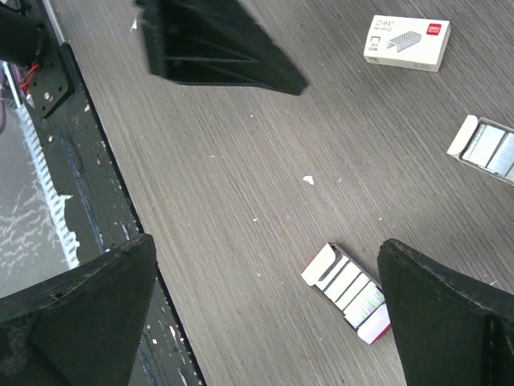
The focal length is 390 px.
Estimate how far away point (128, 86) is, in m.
0.435
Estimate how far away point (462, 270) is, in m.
0.270
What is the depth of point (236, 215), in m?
0.361
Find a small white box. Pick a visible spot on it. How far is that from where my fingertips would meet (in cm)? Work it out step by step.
Where the fingertips would meet: pixel (266, 247), depth ≈ 14.9 cm
Small white box: pixel (405, 43), depth ≈ 27.5 cm
Forward = object depth - fingertip depth = 27.5 - 14.9 = 12.6 cm
Right of the fingertips ≈ 9.7 cm
Down from the fingertips ≈ -13.0 cm
Straight-line distance = sqrt(forward^2 + right^2 + down^2) = sqrt(12.6^2 + 9.7^2 + (-13.0)^2) = 20.5 cm
